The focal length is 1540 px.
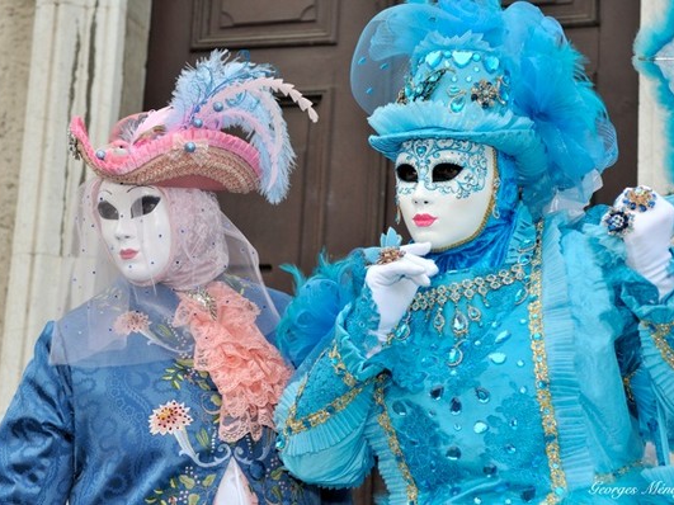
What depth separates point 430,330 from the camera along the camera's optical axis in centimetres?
351

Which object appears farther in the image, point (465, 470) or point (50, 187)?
point (50, 187)

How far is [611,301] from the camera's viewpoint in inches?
133

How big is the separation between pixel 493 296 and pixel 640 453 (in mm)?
478

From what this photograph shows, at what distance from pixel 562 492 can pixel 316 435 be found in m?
0.58

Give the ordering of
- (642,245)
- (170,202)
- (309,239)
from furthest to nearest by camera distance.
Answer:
(309,239) > (170,202) > (642,245)

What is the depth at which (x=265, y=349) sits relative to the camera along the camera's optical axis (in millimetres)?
3847

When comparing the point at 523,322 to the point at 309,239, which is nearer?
the point at 523,322

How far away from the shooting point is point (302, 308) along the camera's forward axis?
3736 mm

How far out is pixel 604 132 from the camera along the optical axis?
12.1 ft

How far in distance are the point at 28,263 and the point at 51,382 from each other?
1.34 meters

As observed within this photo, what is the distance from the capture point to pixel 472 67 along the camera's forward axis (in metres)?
3.54

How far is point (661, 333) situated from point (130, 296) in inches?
52.9

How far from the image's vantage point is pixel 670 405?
332 cm

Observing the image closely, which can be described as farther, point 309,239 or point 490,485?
point 309,239

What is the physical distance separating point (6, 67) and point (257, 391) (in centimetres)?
206

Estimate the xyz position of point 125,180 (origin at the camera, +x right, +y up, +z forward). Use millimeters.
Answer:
(-522, 177, 3795)

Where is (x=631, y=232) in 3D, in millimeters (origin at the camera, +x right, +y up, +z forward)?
(616, 41, 3231)

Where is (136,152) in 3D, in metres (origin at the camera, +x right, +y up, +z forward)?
(-0.49, 0.24, 3.79)

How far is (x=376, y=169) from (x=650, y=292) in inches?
69.3

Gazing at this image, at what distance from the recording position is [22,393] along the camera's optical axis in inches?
149

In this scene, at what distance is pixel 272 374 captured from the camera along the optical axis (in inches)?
150

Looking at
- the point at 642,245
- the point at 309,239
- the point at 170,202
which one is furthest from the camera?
the point at 309,239
